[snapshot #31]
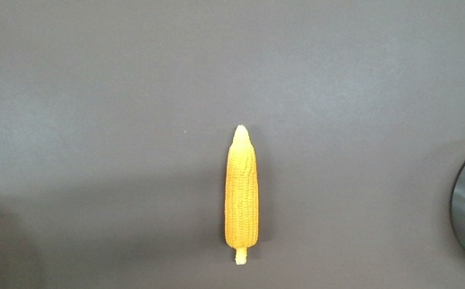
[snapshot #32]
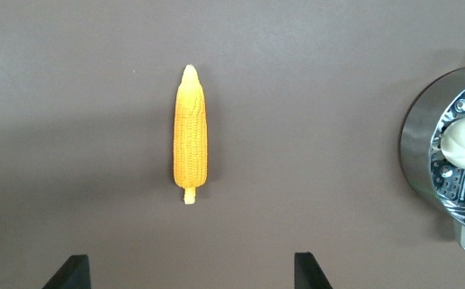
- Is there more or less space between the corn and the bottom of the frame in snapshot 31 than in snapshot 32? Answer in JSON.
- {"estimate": "less"}
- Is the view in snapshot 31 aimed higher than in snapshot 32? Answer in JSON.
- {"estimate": "yes"}
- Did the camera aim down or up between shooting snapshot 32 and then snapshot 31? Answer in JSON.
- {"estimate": "up"}
